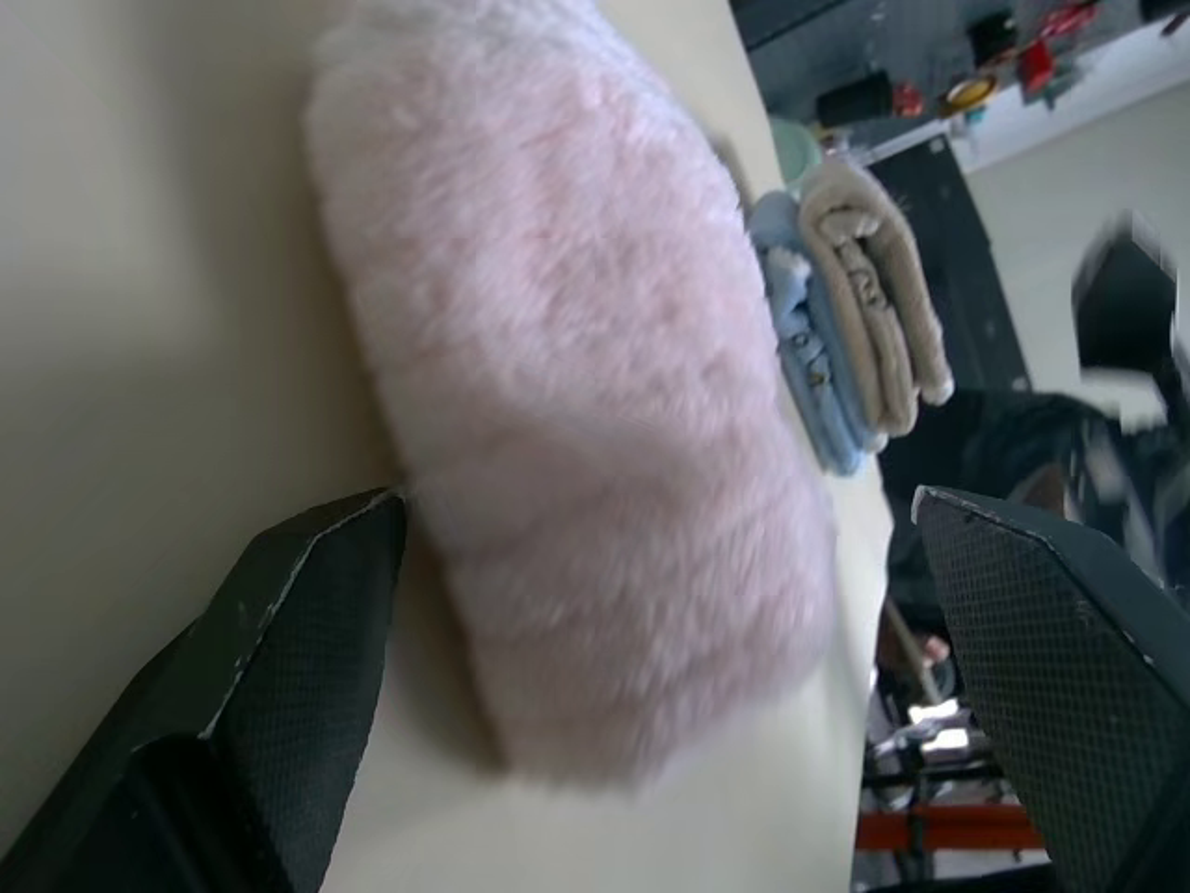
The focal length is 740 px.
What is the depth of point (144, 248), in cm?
8.0
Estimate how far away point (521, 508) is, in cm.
8.8
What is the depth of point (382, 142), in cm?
8.1
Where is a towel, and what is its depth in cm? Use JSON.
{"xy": [858, 233], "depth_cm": 38.7}
